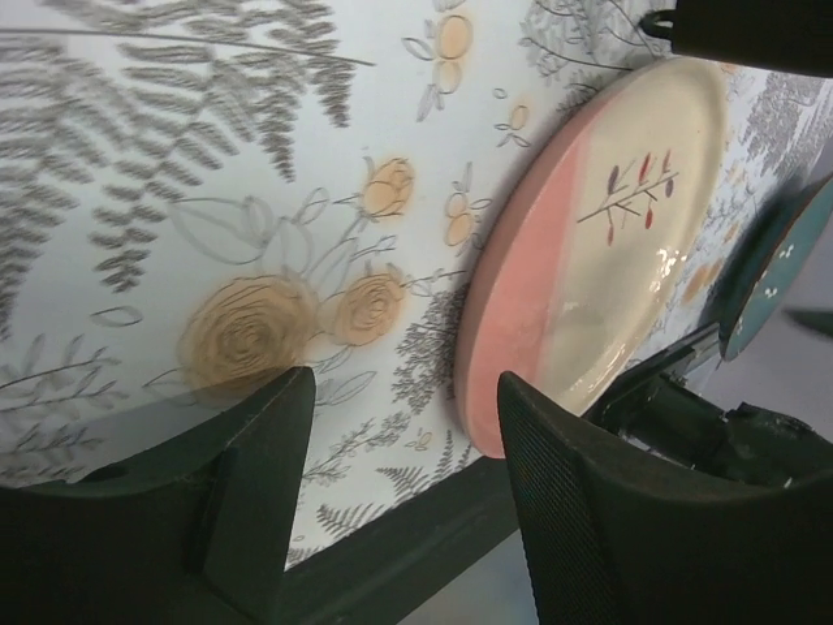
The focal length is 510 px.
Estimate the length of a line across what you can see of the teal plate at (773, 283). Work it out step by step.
Physical size ≈ 16.7 cm
Opposite edges: (721, 343), (823, 180)
Size in the image = √((823 - 721)² + (343 - 180)²) = 192 px
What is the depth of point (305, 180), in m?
0.126
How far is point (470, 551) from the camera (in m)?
0.352
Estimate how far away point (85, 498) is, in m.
0.046
